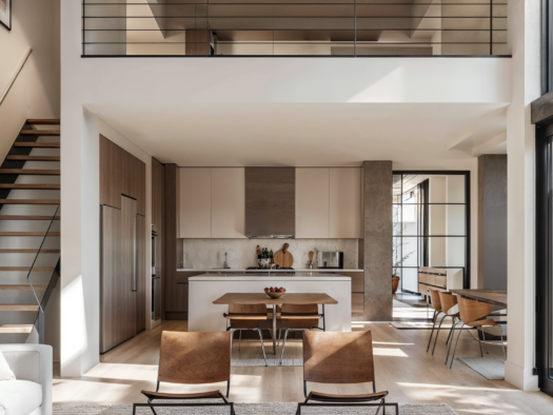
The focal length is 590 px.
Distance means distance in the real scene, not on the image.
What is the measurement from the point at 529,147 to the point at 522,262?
1.02 m

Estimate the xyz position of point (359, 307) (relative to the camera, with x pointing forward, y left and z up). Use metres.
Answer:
(10.02, -1.42, -1.70)

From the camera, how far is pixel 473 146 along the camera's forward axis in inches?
328

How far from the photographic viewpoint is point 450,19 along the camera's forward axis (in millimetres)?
8275

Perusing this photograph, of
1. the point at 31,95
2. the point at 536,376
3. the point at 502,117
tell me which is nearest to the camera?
the point at 536,376

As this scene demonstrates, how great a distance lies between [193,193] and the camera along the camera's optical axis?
34.1 feet

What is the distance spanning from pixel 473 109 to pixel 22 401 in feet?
15.5

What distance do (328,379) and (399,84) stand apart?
116 inches

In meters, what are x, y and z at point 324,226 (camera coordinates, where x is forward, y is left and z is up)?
(10.46, -0.86, -0.35)

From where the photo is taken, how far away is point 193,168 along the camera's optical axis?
10.4 meters

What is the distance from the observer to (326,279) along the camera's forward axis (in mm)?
7694

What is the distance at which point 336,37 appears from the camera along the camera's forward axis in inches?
433

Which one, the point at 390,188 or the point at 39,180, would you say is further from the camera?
the point at 390,188

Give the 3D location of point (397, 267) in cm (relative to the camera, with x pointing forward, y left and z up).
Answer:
(1145, -235, -116)

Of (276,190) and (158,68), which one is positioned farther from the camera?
(276,190)

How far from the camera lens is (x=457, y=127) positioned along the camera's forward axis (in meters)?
6.98

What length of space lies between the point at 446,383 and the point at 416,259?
19.1ft

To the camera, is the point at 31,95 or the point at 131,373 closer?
the point at 131,373

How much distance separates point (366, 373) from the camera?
4.12 metres

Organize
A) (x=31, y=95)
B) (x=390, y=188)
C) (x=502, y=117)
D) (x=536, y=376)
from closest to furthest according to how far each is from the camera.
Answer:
1. (x=536, y=376)
2. (x=502, y=117)
3. (x=31, y=95)
4. (x=390, y=188)

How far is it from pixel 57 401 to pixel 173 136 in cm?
369

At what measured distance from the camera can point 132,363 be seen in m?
6.32

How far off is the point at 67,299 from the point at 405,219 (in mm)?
6772
